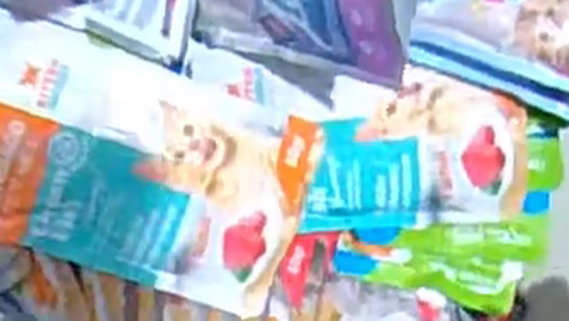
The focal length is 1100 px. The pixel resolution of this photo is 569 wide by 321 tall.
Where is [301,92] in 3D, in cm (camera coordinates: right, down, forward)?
(0.8, -3.0, 49.0)

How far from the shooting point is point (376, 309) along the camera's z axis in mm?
561

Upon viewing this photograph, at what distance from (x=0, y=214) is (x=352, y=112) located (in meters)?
0.16

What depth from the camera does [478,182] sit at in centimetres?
50.2

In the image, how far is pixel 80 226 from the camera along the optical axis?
0.47 meters

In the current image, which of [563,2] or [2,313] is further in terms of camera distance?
[2,313]

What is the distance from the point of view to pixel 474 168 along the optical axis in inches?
19.74

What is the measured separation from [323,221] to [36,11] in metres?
0.16

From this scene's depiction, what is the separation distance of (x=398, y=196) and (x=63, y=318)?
0.16 m

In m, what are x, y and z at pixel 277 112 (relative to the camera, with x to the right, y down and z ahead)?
(-0.003, -0.021, 0.487)

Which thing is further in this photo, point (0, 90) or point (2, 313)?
point (2, 313)

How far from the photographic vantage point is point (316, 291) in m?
0.54

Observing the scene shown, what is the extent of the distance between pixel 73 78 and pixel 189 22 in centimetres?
6.2

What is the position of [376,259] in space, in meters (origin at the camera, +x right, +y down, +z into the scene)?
(0.046, 0.049, 0.554)

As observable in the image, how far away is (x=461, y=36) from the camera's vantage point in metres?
0.47

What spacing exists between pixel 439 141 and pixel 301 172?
0.209 feet

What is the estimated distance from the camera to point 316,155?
0.49m

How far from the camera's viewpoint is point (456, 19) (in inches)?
18.29

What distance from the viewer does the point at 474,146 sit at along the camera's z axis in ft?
1.64

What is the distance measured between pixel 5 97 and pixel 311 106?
5.19 inches

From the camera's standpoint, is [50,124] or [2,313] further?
[2,313]
